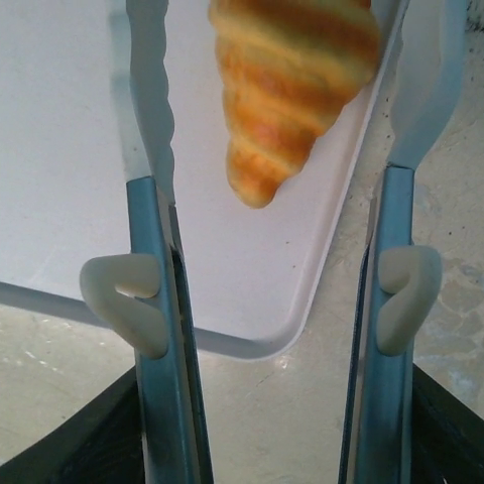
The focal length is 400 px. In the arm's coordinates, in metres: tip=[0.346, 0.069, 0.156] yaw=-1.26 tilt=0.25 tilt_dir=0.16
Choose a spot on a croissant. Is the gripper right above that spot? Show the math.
Croissant: pixel (294, 59)
Spot straight below the gripper: (264, 238)
Offset right in the image ~ 0.013 m
Offset up in the image ~ 0.090 m
Image right, in the arm's axes = (cos(yaw), sin(yaw)) = (cos(-1.26), sin(-1.26)) = (0.306, -0.952)
Image up, in the arm's axes = (-sin(yaw), cos(yaw)) = (0.952, 0.306)
Move = offset right * image right + offset up * image up = 0.013 * (0.306, -0.952) + 0.090 * (0.952, 0.306) = (0.090, 0.015) m
Target = tip + move = (0.346, 0.069) + (0.090, 0.015) = (0.436, 0.084) m
Distance to move = sqrt(0.090**2 + 0.015**2) = 0.091 m
Lined up (within 0.02 m)? 0.091 >= 0.02, so no
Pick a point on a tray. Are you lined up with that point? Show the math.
Tray: pixel (35, 201)
Spot straight below the gripper: (264, 238)
Offset right in the image ~ -0.135 m
Offset up in the image ~ 0.025 m
Image right, in the arm's axes = (cos(yaw), sin(yaw)) = (cos(-1.26), sin(-1.26)) = (0.306, -0.952)
Image up, in the arm's axes = (-sin(yaw), cos(yaw)) = (0.952, 0.306)
Move = offset right * image right + offset up * image up = -0.135 * (0.306, -0.952) + 0.025 * (0.952, 0.306) = (-0.018, 0.136) m
Target = tip + move = (0.346, 0.069) + (-0.018, 0.136) = (0.328, 0.205) m
Distance to move = sqrt((-0.018)**2 + 0.136**2) = 0.137 m
Lined up (within 0.02 m)? 0.137 >= 0.02, so no
